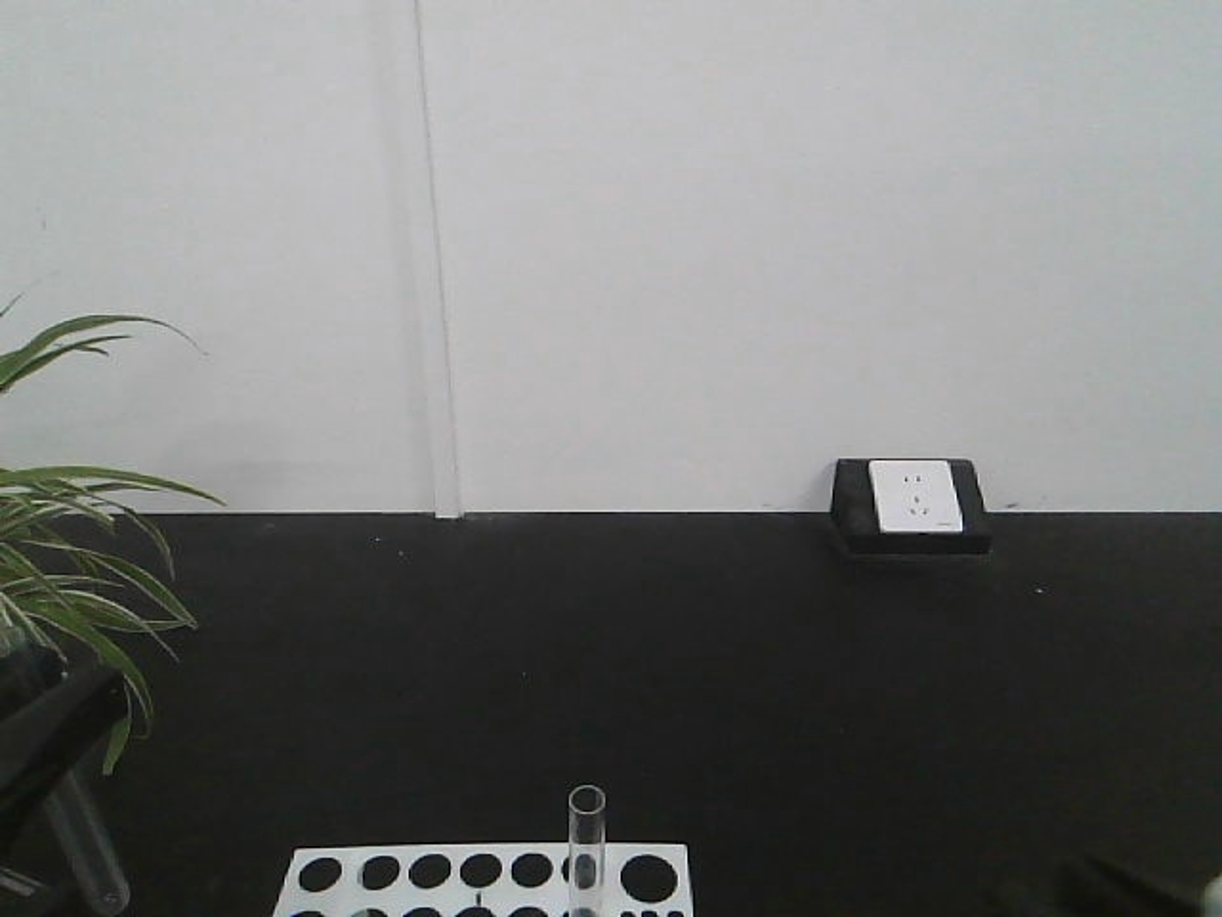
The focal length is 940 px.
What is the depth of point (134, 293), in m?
0.972
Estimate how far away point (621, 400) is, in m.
1.011
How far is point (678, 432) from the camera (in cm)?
103.0
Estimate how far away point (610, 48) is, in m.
0.869
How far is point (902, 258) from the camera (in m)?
0.949
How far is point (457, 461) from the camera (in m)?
1.039
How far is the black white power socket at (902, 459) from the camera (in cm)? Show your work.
True size ≈ 15.7 cm
Opposite edges: (833, 459), (970, 459)
Size in pixels = 970 - 833 = 137 px
Depth = focal length · true size / size in pixels = 940 · 15.7 / 137 = 107.7 cm
